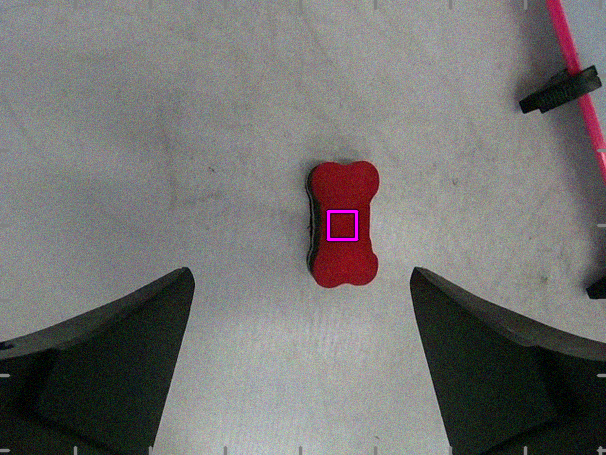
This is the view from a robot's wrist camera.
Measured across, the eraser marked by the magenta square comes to 3.6 centimeters.
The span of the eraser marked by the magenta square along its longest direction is 6.8 centimeters.
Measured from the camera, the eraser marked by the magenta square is 21.0 centimeters away.
